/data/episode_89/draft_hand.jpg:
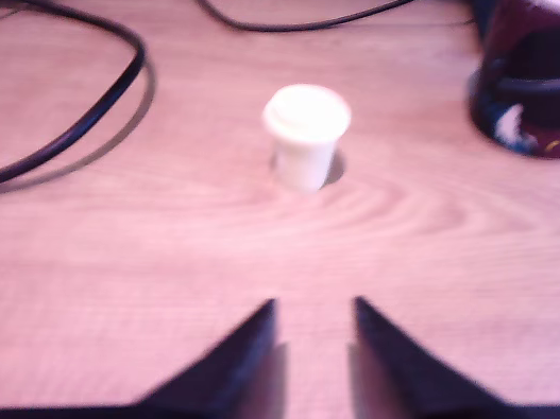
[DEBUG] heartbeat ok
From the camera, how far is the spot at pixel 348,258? I'd say 20.5 centimetres.
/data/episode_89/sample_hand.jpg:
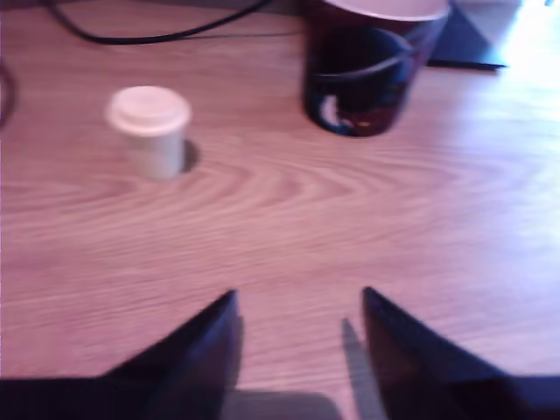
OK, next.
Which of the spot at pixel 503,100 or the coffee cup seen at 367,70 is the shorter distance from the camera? Should be the coffee cup seen at 367,70.
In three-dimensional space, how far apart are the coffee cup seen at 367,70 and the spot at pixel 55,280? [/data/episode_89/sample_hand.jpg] Around 19.4 centimetres, point to point.
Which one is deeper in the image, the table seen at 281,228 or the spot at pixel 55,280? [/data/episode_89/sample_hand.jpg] The table seen at 281,228 is deeper.
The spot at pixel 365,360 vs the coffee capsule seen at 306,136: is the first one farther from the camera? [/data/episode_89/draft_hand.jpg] nope
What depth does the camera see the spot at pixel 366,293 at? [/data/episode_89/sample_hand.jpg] That's 12.6 centimetres.
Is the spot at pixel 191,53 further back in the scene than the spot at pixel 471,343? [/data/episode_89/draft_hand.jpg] yep
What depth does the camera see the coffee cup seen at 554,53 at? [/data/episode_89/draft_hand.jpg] Close to 21.8 centimetres.
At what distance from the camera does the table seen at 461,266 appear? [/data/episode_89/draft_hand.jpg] Its depth is about 20.4 centimetres.
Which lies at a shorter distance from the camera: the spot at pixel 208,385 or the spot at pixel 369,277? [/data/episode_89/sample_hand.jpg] The spot at pixel 208,385, by the look of it.
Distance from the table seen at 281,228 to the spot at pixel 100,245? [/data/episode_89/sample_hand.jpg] Roughly 8.7 centimetres.
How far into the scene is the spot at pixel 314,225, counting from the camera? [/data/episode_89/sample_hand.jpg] Somewhere near 20.9 centimetres.
